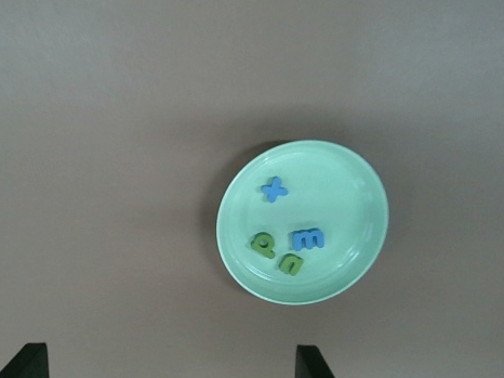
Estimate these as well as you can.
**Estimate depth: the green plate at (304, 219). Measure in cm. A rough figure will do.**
50 cm.

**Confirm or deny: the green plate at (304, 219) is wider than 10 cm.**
Yep.

